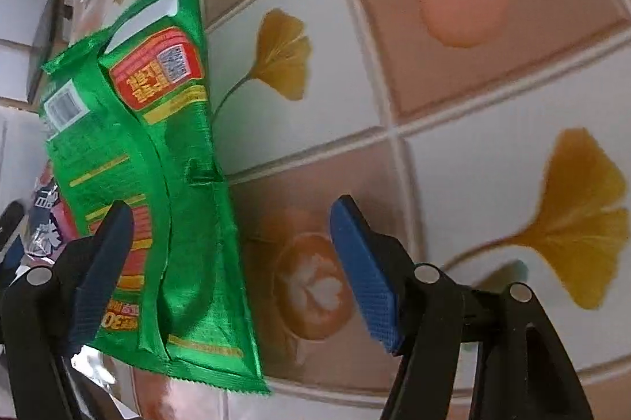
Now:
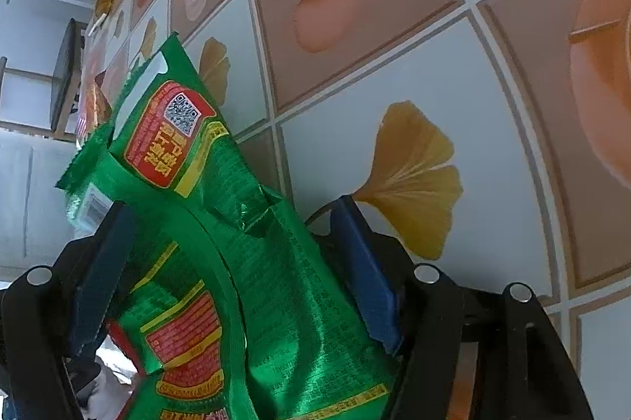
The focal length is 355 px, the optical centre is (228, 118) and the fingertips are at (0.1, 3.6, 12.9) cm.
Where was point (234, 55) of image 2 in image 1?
[319, 35]
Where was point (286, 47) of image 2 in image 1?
[407, 35]
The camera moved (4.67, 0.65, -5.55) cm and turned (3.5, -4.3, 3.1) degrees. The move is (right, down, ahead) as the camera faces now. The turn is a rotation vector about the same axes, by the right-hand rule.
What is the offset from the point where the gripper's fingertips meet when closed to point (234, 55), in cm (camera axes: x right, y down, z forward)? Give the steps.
In image 1: (319, 35)
Lens distortion: small
Corrected for the turn = (319, 35) rotated by (-3.5, 4.3, -3.1) degrees = (342, 50)
Disparity in x = 342 - 234 = 108 px
Pixels from centre = 342 - 228 = 114 px
Depth = (focal length * move right - pixels from centre * move ahead) / disparity = (355 * 4.67 - 114 * (-5.55)) / 108 = (1657.85 - (-632.7)) / 108 = 2290.55 / 108 = 21.2 cm
Right of the camera = (x - centre x) * depth / focal length = (234 - 228) * 21.2 / 355 = 0.4 cm
Down from the camera = (y - centre y) * depth / focal length = (55 - 118) * 21.2 / 355 = -3.8 cm
Offset = (right, down, depth) - fingertips = (0.4, -3.8, 21.2) - (0.1, 3.6, 12.9) = (0.3, -7.4, 8.3) cm
Would the fingertips close on that exact spot? no
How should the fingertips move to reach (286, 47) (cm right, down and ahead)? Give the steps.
In image 1: (407, 35)
Lens distortion: too large to triangulate
Depth by eye ≈ 17.2 cm
Right of the camera = (x - centre x) * depth / focal length = (286 - 228) * 17.2 / 355 = 2.8 cm
Down from the camera = (y - centre y) * depth / focal length = (47 - 118) * 17.2 / 355 = -3.4 cm
Offset = (right, down, depth) - fingertips = (2.8, -3.4, 17.2) - (0.1, 3.6, 12.9) = (2.7, -7.0, 4.3) cm
Would the fingertips close on that exact spot? no
